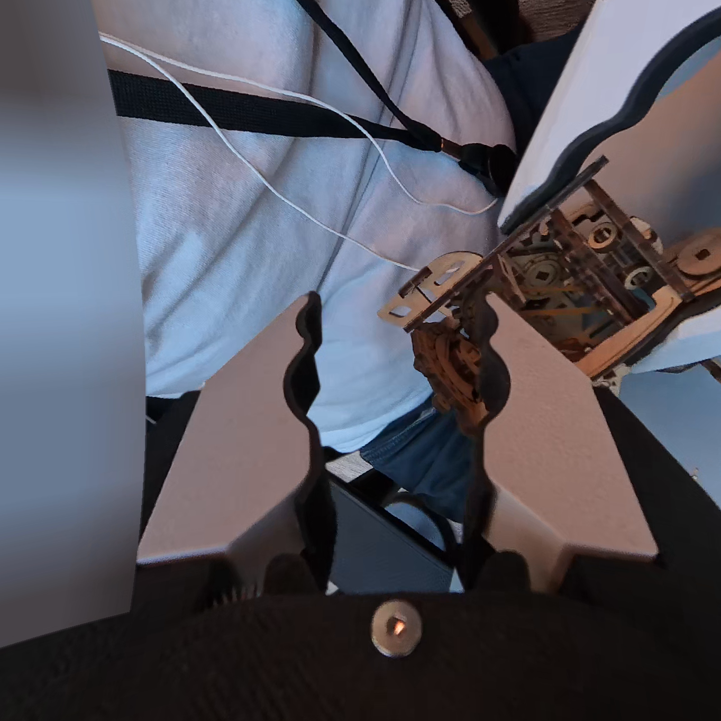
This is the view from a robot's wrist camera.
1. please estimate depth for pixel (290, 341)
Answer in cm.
~11.0 centimeters
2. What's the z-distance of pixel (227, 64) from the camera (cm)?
~18.3 centimeters
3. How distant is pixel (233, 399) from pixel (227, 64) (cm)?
~16.5 centimeters
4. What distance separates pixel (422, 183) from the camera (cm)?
~23.9 centimeters
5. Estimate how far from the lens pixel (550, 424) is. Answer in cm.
~8.1 centimeters
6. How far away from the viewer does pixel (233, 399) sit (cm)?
~9.4 centimeters
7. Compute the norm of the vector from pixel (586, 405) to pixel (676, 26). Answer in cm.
~8.2 centimeters
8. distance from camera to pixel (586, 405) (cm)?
~8.4 centimeters
